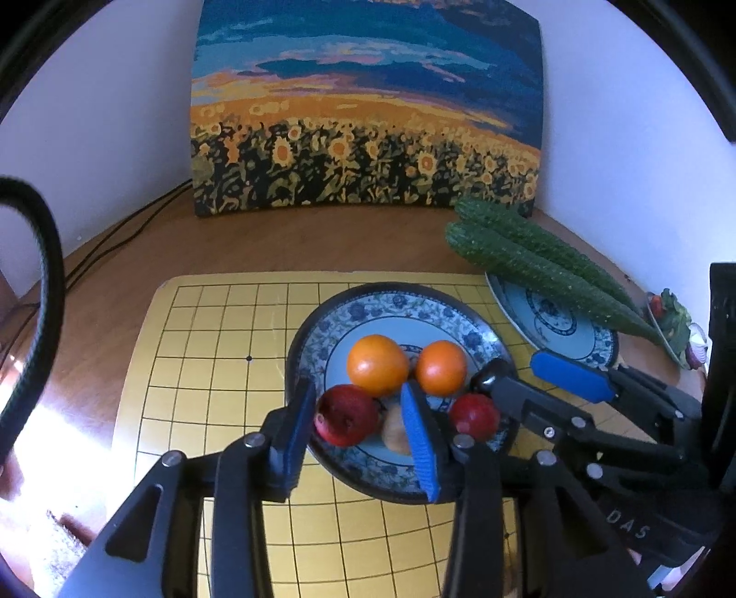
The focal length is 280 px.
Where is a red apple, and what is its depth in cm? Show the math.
Pixel: (346, 418)
Endpoints: (318, 434), (371, 396)
Apparent size = √((371 − 318)² + (434 − 396)²) = 65 px
True size ≈ 3.0 cm
Depth = focal length × true size / apparent size = 280 × 3.0 / 65 = 12.9 cm
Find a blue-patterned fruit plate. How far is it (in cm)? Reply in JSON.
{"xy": [412, 314], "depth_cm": 20.1}
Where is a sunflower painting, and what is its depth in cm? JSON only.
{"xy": [318, 100], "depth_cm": 23.6}
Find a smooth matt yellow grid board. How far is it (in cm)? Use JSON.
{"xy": [205, 372], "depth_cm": 15.7}
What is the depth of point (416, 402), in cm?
10.1
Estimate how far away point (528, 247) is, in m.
0.232
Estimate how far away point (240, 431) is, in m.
0.138
